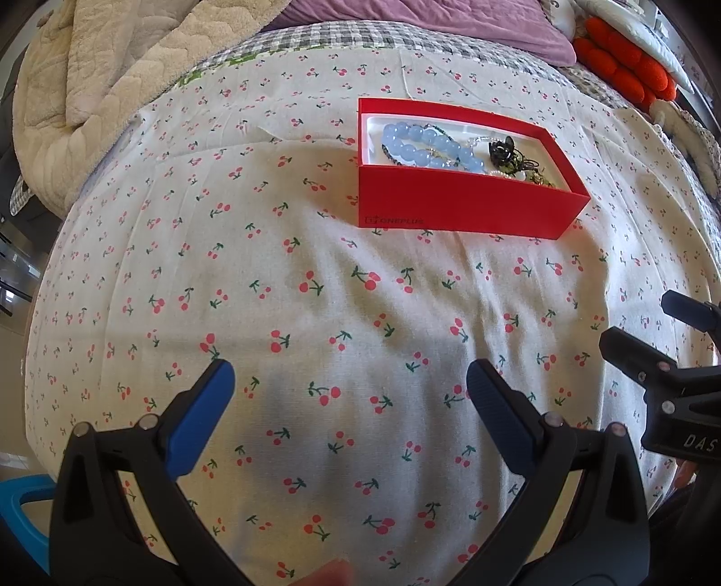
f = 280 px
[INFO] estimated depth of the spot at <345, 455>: 12.9 cm
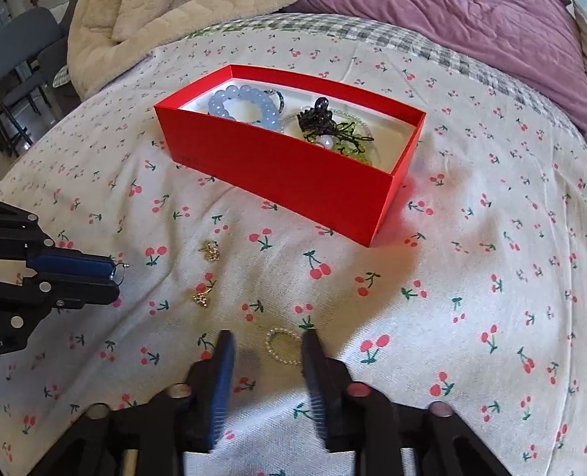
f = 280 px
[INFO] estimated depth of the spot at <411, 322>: 12.0 cm
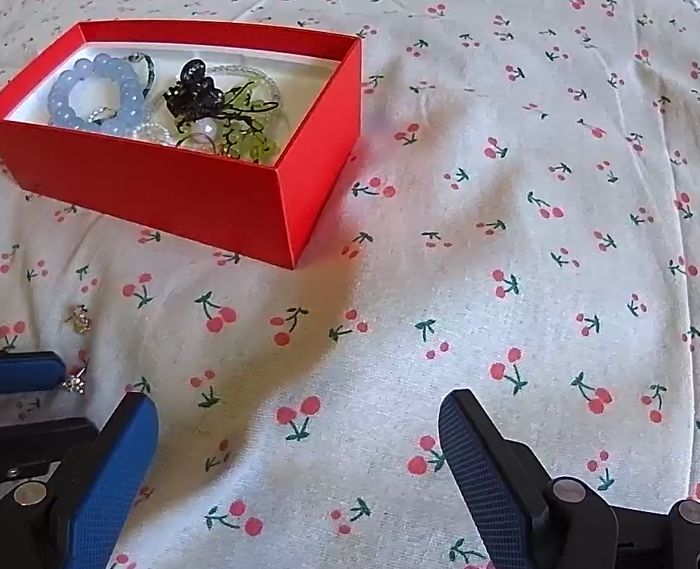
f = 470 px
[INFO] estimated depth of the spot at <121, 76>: 20.3 cm
